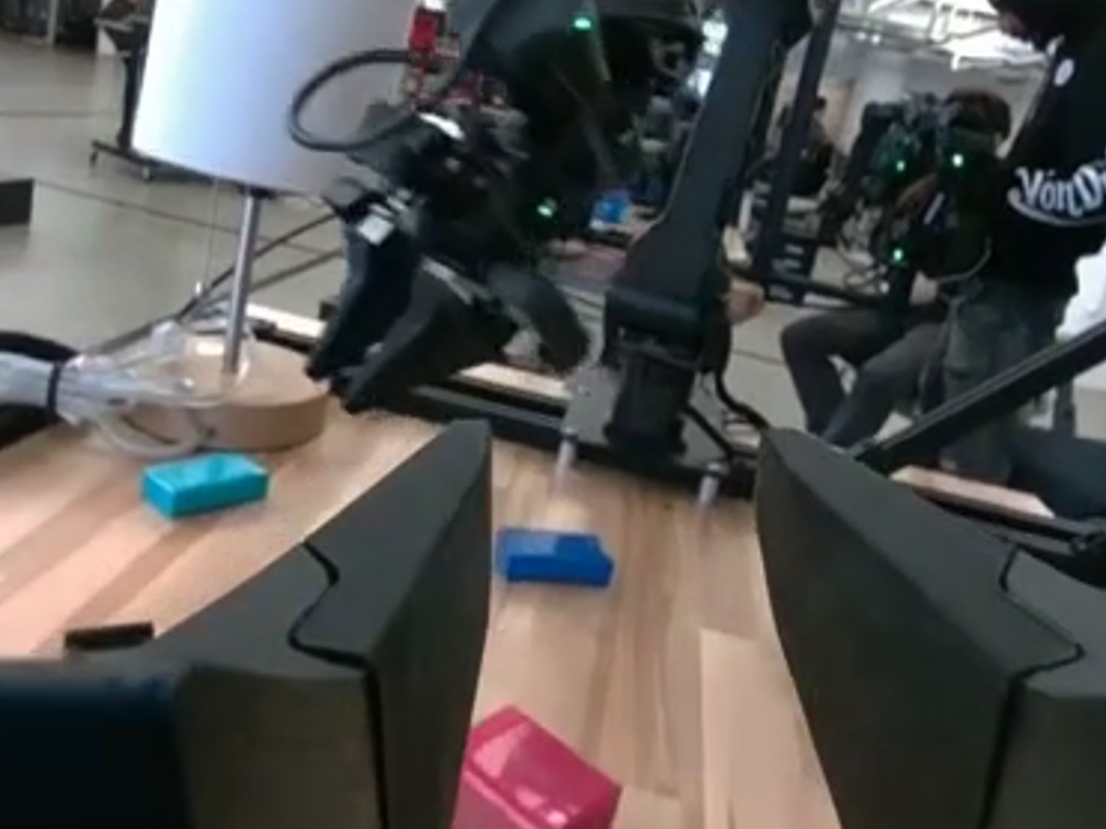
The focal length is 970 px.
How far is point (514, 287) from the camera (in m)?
0.438
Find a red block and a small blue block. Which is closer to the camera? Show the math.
Red block: at (541, 797), depth ≈ 33.5 cm
Small blue block: at (189, 487), depth ≈ 53.0 cm
Depths: 33.5 < 53.0
Answer: red block
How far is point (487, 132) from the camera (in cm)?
46.0
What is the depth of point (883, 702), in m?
0.076
